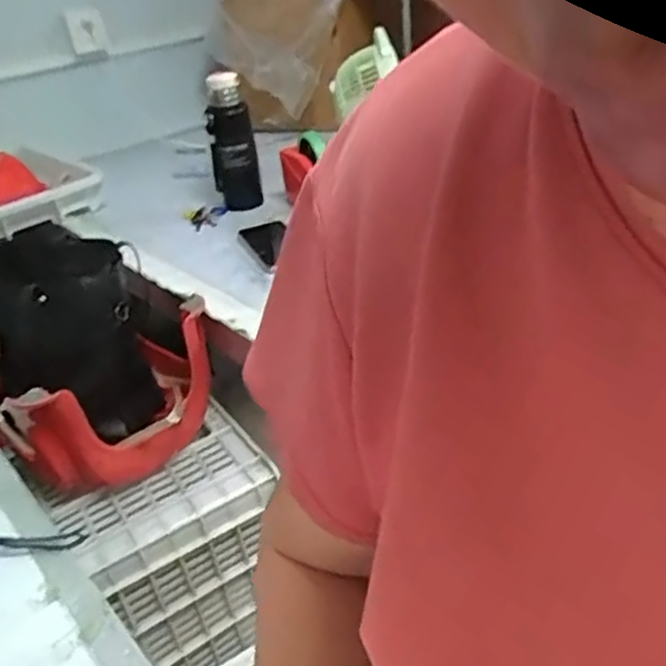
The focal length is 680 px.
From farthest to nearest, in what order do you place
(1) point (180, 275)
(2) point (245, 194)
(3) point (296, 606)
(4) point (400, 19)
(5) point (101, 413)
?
(4) point (400, 19)
(2) point (245, 194)
(1) point (180, 275)
(5) point (101, 413)
(3) point (296, 606)

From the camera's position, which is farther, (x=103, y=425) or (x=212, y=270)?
(x=212, y=270)

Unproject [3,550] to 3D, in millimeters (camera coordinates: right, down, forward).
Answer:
(-279, 184, 572)

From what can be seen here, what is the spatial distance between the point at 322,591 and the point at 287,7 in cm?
142.0

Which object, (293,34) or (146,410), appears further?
(293,34)

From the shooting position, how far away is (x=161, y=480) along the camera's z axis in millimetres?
860

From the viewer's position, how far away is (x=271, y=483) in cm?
84.6

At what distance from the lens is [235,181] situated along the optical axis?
1187mm

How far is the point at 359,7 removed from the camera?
61.33 inches

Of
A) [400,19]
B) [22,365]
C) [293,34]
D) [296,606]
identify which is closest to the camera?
[296,606]

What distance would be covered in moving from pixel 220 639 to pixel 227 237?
0.607 meters

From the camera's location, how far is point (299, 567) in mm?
363

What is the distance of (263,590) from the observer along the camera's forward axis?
36.4cm

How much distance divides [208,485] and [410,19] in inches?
55.72

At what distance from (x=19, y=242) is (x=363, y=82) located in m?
0.649

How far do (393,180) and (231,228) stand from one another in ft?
3.169

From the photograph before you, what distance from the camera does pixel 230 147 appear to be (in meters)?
1.141

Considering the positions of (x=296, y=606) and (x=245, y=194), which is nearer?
(x=296, y=606)

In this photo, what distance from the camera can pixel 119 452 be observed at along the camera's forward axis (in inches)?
31.00

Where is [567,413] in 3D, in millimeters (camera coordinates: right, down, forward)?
(60, 21, 173)

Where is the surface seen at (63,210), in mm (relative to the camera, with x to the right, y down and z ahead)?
(-497, -226, 1247)

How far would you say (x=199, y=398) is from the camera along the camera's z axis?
34.93 inches

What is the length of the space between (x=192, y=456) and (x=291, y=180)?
0.510 metres
